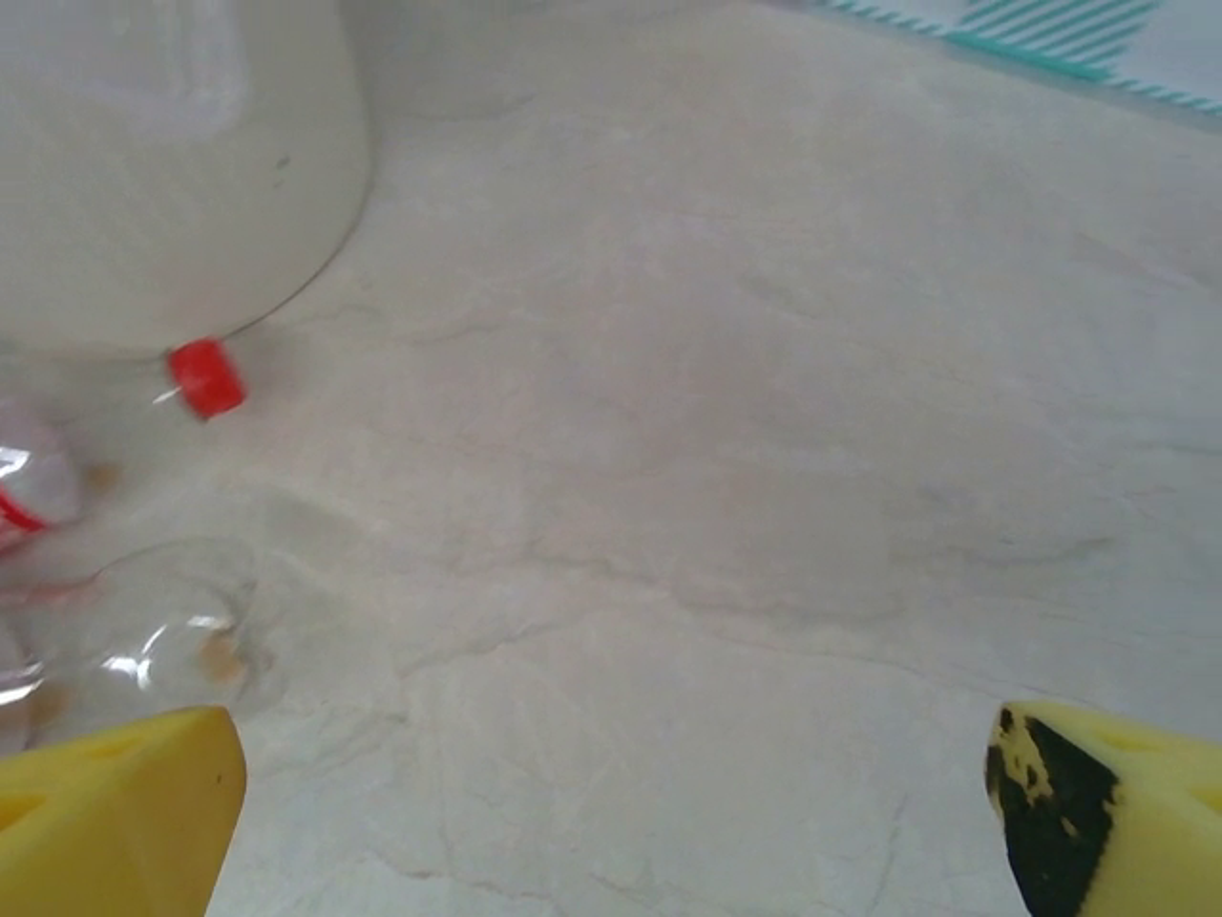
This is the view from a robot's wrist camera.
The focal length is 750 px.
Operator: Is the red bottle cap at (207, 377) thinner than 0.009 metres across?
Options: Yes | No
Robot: No
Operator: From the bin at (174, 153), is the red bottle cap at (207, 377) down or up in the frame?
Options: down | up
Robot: down
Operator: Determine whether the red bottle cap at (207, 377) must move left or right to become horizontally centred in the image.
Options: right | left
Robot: right
